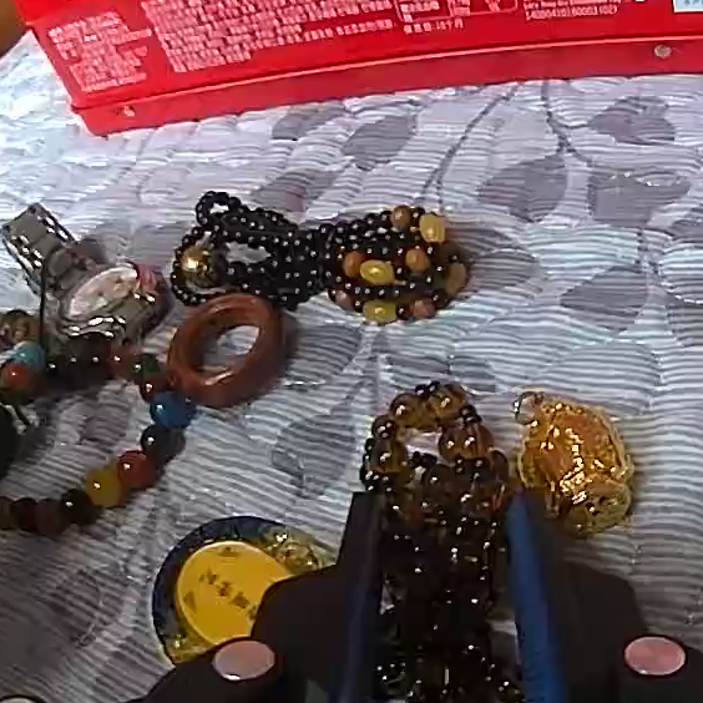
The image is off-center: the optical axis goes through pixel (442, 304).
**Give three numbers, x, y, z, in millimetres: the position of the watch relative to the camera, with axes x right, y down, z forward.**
(-93, -6, 190)

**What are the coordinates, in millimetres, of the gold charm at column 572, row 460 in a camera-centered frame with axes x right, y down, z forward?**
(22, 24, 129)

